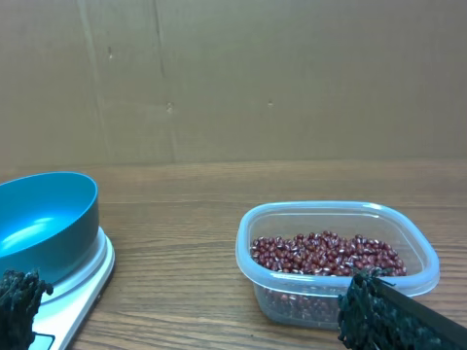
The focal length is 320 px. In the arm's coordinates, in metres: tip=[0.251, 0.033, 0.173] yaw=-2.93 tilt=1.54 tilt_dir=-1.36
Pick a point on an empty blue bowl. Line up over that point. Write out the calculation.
Empty blue bowl: pixel (14, 231)
Spot straight below the gripper: below the picture
Offset right in the picture ≈ -0.240 m
Offset up in the picture ≈ 0.247 m
Picture right, in the arm's axes = (cos(yaw), sin(yaw)) = (cos(-2.93), sin(-2.93)) = (-0.978, -0.210)
Picture up, in the arm's axes = (-sin(yaw), cos(yaw)) = (0.210, -0.978)
Move = offset right × picture right + offset up × picture up = -0.240 × (-0.978, -0.210) + 0.247 × (0.210, -0.978) = (0.287, -0.191) m
New position = tip + move = (0.251, 0.033) + (0.287, -0.191) = (0.538, -0.158) m
Distance to move = √(0.287² + (-0.191)²) = 0.345 m
Already lined up (within 0.02 m)? 0.345 ≥ 0.02, so no
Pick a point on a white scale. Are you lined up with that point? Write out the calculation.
White scale: pixel (81, 291)
Spot straight below the gripper: below the picture
Offset right in the picture ≈ -0.134 m
Offset up in the picture ≈ 0.166 m
Picture right, in the arm's axes = (cos(yaw), sin(yaw)) = (cos(-2.93), sin(-2.93)) = (-0.978, -0.210)
Picture up, in the arm's axes = (-sin(yaw), cos(yaw)) = (0.210, -0.978)
Move = offset right × picture right + offset up × picture up = -0.134 × (-0.978, -0.210) + 0.166 × (0.210, -0.978) = (0.166, -0.134) m
New position = tip + move = (0.251, 0.033) + (0.166, -0.134) = (0.417, -0.101) m
Distance to move = √(0.166² + (-0.134)²) = 0.213 m
Lined up (within 0.02 m)? 0.213 ≥ 0.02, so no
